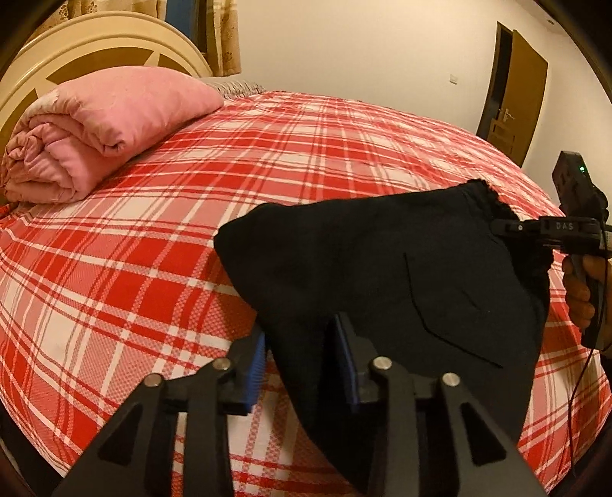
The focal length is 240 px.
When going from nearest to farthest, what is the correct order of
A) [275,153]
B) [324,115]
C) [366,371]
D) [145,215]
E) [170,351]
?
1. [366,371]
2. [170,351]
3. [145,215]
4. [275,153]
5. [324,115]

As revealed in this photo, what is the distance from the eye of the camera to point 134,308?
0.139 m

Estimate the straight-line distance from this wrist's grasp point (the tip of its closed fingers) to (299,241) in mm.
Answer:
46

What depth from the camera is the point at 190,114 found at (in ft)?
1.410

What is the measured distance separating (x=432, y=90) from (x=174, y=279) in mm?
2527

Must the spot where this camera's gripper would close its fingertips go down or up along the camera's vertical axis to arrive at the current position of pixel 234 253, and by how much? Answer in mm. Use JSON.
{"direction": "up", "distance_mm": 39}

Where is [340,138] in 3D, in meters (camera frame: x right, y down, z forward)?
(0.084, -0.248, 0.424)

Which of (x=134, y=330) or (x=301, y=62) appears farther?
(x=301, y=62)

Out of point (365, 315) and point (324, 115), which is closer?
point (365, 315)

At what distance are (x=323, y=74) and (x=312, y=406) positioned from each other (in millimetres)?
2280

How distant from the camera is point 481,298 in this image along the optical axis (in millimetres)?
138

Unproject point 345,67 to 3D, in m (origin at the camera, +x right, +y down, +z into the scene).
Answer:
(0.408, -1.705, 1.514)

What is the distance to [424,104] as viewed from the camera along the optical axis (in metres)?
1.641

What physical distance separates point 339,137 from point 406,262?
377 millimetres

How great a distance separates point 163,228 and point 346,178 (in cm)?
23.3

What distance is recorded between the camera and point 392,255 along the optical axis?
14.9 centimetres

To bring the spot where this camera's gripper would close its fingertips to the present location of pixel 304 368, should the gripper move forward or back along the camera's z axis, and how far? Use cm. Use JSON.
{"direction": "back", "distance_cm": 3.1}

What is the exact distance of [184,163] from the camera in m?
0.303

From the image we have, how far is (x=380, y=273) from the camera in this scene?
14.1 cm

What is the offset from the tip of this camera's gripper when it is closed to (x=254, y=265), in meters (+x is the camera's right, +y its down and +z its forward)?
(-0.025, -0.032, 0.000)

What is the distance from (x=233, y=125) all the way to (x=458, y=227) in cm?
48.3

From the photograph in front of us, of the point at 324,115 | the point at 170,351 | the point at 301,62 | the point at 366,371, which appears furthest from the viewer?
the point at 301,62

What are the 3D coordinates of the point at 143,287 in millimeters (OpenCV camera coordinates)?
(-120, 21, 151)

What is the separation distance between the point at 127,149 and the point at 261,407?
356 millimetres

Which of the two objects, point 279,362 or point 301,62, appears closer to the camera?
point 279,362

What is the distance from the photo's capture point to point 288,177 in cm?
28.1

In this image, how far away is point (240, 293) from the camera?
0.126 m
